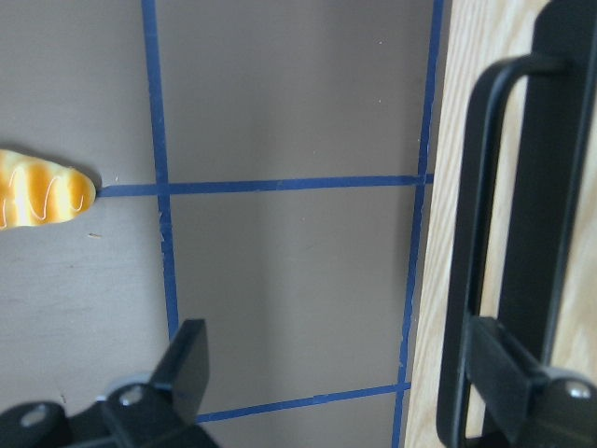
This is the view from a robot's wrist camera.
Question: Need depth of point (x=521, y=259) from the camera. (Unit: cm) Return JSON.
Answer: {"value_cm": 14.9}

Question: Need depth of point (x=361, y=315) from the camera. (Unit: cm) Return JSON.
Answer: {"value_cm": 44.9}

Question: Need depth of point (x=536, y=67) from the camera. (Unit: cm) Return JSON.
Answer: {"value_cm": 13.0}

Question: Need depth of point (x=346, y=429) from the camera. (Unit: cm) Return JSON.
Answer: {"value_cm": 48.9}

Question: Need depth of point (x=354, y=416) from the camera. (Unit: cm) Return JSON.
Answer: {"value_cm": 48.6}

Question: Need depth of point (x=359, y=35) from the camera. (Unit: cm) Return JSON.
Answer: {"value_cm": 36.6}

